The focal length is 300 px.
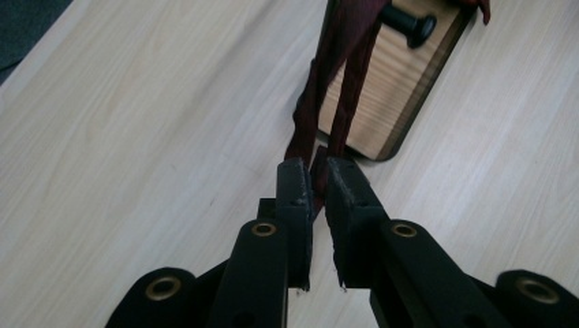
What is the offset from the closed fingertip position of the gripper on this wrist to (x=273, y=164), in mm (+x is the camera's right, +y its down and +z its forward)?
(-25, -7, 173)

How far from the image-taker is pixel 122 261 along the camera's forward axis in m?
0.27

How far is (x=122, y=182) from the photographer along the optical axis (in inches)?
11.21

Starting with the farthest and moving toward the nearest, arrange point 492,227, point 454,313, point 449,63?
point 449,63 > point 492,227 > point 454,313

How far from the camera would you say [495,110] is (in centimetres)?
29.3

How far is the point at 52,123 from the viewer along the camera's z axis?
0.971 feet

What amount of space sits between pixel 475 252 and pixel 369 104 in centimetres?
16.8

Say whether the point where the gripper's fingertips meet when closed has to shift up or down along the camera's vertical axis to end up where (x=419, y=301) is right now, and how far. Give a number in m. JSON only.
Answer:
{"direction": "down", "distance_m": 0.017}

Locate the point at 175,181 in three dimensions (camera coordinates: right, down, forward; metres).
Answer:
(-0.110, 0.016, 0.284)

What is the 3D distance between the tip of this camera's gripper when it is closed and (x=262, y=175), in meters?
0.17

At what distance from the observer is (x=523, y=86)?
0.975 feet

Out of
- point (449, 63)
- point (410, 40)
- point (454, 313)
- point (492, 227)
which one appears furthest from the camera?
point (449, 63)

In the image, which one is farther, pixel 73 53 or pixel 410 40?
pixel 73 53

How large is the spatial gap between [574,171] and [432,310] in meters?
0.34

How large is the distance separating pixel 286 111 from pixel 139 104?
14.8cm

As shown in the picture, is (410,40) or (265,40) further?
(265,40)

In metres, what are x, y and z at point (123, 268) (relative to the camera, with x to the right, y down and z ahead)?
(-0.153, 0.096, 0.271)

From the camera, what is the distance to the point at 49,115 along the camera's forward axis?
29.8 cm

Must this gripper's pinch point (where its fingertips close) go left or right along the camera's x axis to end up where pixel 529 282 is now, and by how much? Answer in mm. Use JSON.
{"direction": "right", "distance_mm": 37}

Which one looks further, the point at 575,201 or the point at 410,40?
the point at 575,201

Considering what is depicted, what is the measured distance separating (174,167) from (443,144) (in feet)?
0.86

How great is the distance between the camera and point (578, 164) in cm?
28.2

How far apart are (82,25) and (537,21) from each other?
0.48m

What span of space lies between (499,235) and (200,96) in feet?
1.03

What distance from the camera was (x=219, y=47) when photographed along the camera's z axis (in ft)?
1.01

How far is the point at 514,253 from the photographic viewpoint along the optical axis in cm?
26.9

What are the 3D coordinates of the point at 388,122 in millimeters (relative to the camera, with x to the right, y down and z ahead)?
(94, -40, 283)
